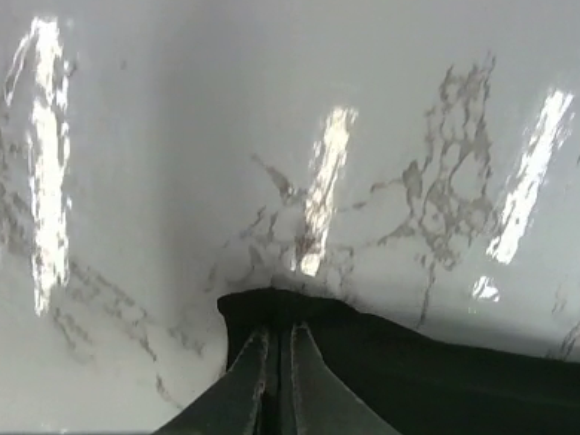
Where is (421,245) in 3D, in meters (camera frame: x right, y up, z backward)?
(0.033, -0.007, -0.148)

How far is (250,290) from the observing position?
0.477 ft

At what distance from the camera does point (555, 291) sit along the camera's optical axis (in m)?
0.162

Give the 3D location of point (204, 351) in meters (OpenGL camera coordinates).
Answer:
(-0.022, -0.035, -0.151)

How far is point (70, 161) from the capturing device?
0.125m

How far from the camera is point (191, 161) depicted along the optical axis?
129 millimetres

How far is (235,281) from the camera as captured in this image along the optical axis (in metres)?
0.143

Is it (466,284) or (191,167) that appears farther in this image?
(466,284)

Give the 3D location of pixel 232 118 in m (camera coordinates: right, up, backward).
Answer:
(-0.012, 0.021, -0.127)

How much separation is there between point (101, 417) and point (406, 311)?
88 mm

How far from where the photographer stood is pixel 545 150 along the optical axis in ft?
0.468

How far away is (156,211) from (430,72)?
0.223ft

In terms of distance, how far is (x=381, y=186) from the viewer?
139 millimetres

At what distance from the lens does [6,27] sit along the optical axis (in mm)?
112

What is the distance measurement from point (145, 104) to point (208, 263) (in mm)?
40

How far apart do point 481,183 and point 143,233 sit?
0.082 m

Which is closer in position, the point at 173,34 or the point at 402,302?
the point at 173,34

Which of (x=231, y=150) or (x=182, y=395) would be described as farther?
(x=182, y=395)

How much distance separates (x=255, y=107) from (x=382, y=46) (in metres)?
0.030

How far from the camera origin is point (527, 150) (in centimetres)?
14.2

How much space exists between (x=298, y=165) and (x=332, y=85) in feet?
0.063
